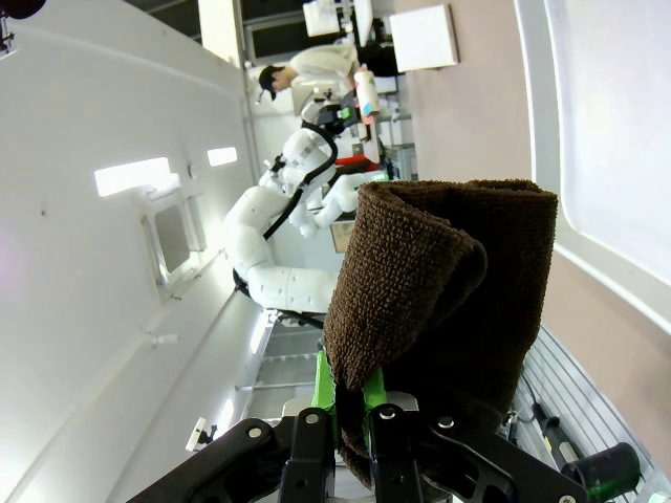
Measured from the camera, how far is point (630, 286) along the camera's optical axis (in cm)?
20.9

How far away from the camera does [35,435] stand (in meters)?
1.289

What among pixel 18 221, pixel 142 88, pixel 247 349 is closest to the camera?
pixel 18 221

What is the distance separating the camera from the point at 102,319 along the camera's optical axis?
203.7cm

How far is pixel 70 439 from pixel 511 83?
230.3cm

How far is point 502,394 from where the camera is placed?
0.129 meters

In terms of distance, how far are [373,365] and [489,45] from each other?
47.6 cm

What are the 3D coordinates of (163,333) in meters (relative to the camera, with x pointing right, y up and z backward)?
(-1.350, -0.588, -2.758)

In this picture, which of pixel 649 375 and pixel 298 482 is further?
pixel 649 375

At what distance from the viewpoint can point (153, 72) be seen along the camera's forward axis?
2.875 meters

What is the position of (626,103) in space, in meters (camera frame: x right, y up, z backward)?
(0.209, 0.112, -0.200)

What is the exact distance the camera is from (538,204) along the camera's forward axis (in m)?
0.114

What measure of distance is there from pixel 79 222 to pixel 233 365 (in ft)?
8.715

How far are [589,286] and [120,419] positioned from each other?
253.6 centimetres

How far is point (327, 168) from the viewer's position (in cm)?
112.9

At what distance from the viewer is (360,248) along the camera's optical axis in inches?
4.31

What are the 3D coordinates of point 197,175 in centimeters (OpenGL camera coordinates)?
(-143.0, 86.8, -374.7)

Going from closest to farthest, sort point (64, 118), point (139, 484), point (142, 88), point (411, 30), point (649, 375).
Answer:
point (649, 375) → point (411, 30) → point (64, 118) → point (139, 484) → point (142, 88)

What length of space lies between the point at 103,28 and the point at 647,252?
3137mm

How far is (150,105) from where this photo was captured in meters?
2.817

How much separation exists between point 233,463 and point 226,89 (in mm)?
5501

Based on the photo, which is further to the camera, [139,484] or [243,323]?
[243,323]

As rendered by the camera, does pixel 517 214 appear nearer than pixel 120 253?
Yes
